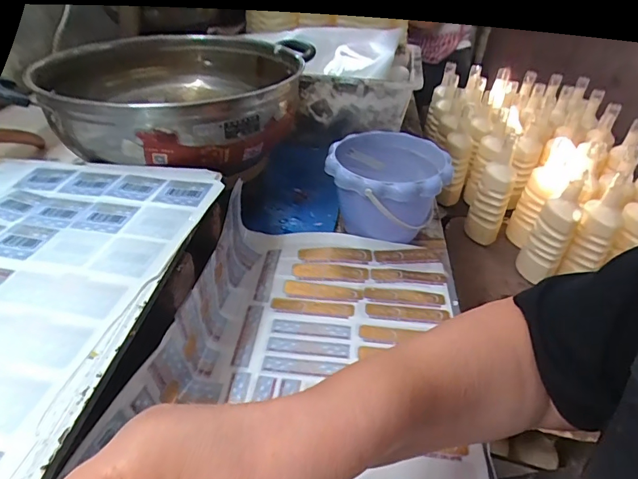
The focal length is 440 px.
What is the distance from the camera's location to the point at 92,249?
362mm

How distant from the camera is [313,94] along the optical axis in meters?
0.731

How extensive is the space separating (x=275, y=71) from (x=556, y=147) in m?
0.686

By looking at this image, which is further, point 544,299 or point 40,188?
point 40,188

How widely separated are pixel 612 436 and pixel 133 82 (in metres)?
0.721

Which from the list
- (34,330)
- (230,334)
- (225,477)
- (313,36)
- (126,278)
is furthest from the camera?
(313,36)

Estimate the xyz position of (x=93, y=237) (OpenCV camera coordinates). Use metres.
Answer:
(-0.192, -0.002, 0.374)

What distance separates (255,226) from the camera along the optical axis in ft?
1.888

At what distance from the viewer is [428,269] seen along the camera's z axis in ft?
1.797

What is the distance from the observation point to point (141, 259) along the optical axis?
1.148 ft

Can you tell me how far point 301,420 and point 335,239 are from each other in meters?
0.378

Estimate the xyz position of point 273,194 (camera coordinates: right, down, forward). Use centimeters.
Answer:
(-6.8, -6.7, 65.6)

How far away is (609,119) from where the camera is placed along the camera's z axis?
3.670 ft

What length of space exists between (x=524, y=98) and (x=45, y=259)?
4.531 ft

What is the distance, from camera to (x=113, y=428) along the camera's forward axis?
0.322 metres

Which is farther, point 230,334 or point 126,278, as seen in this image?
point 230,334

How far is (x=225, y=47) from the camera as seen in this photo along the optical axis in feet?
2.229

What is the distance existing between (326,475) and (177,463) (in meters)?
0.059

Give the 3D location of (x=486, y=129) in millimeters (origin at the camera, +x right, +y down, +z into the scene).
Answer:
(506, -333, 1323)

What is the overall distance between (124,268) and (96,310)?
4.5cm

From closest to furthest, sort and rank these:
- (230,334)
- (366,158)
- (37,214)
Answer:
1. (37,214)
2. (230,334)
3. (366,158)

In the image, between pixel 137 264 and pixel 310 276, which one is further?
pixel 310 276

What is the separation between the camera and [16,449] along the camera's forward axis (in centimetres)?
23.3
